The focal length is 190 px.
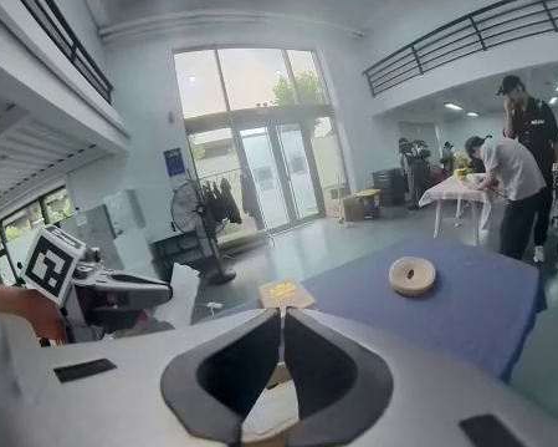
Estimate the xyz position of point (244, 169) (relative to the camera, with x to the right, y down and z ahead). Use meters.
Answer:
(-0.712, -1.079, 3.687)

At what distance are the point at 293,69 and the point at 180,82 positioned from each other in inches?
106.32

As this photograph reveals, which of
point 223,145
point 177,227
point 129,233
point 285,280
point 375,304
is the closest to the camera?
point 375,304

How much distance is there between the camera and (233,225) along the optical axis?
12.479 ft

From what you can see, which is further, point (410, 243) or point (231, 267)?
point (231, 267)

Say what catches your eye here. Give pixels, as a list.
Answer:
- box (266, 420)

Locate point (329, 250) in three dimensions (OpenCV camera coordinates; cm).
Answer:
(79.7, 43.6, 288.3)

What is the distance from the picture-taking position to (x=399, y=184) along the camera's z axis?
4.116 m

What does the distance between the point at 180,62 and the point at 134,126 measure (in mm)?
1652

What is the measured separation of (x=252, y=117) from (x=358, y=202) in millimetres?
2872

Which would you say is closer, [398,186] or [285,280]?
[285,280]

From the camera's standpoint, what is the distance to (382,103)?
13.407 feet

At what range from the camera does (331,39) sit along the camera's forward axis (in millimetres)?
3758

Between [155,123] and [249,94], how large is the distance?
2001mm

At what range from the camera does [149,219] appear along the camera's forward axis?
2.974 meters

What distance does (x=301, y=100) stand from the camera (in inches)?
156.29

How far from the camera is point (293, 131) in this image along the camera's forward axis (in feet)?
13.197

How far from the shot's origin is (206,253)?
3.334 m
